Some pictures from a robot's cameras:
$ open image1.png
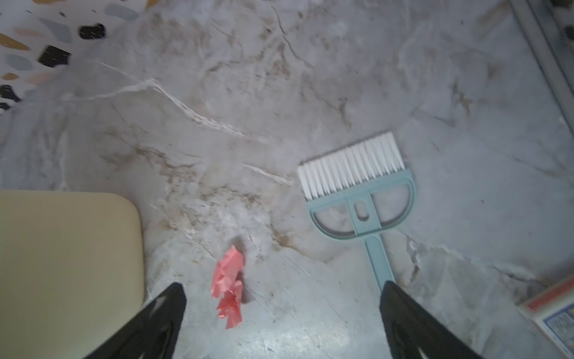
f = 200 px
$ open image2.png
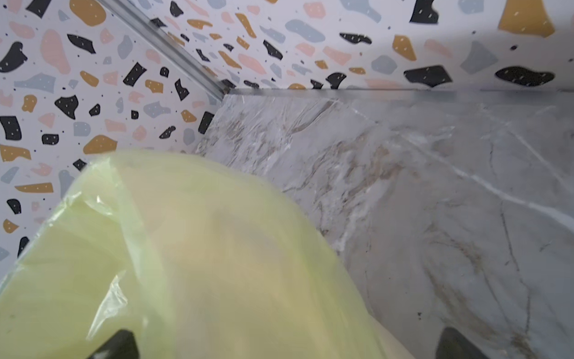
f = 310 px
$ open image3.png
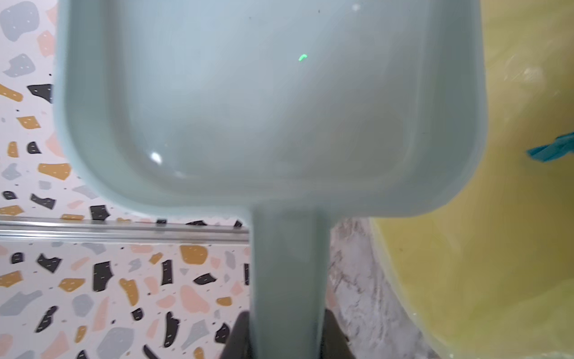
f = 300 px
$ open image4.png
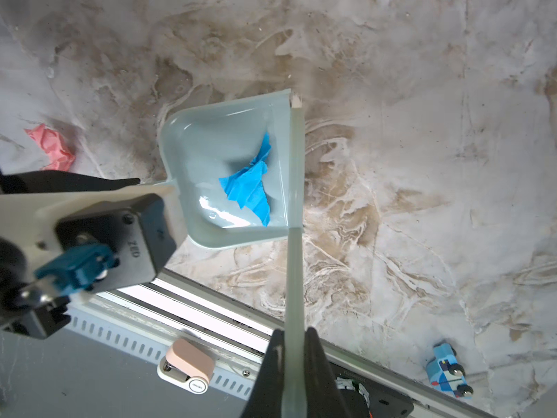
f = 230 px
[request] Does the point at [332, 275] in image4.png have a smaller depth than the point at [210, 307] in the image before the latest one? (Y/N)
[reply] Y
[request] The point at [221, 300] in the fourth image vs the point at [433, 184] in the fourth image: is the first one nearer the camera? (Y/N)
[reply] N
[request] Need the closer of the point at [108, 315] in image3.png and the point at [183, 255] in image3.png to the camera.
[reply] the point at [108, 315] in image3.png
